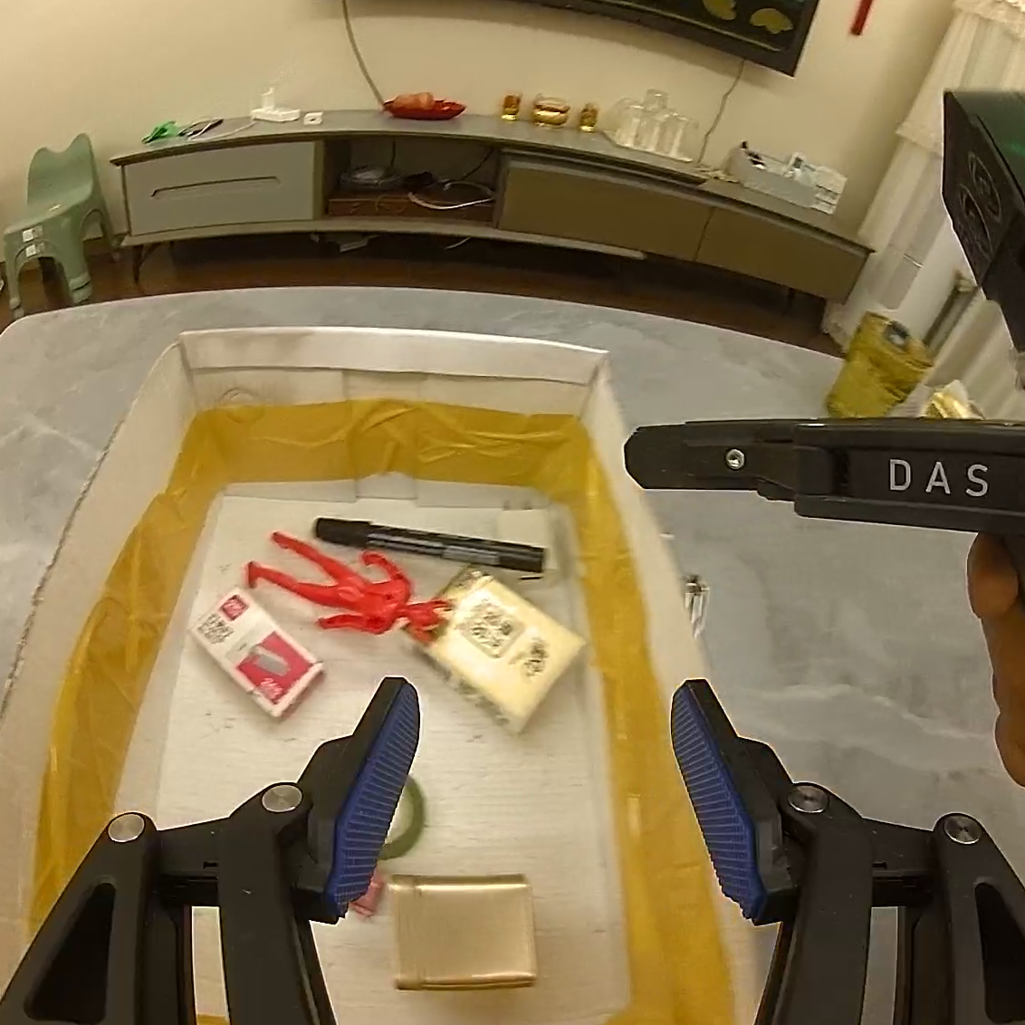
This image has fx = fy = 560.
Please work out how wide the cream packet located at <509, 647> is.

6 cm

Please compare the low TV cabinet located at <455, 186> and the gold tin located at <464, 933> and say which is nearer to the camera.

the gold tin

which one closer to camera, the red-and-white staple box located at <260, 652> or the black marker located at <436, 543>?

the red-and-white staple box

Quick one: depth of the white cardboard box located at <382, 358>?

25 cm

